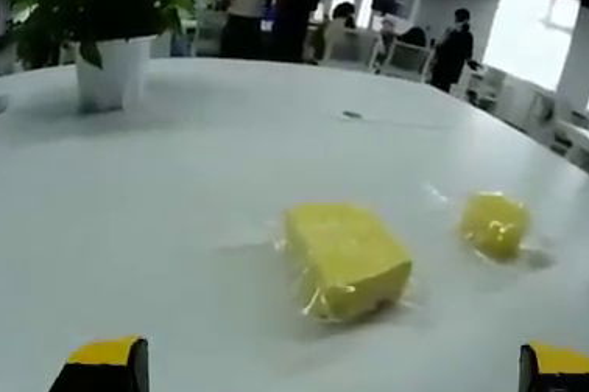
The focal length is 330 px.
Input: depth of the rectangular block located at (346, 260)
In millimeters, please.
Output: Approximately 217 millimeters.
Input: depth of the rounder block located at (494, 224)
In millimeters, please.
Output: Approximately 313 millimeters.
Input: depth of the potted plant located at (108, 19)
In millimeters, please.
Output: Approximately 371 millimeters.
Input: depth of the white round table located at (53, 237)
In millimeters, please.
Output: Approximately 209 millimeters.
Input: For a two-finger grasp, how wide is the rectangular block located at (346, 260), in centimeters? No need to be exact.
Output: Approximately 8 centimeters.
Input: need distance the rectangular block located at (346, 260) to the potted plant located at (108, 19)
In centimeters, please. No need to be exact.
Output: Approximately 50 centimeters.
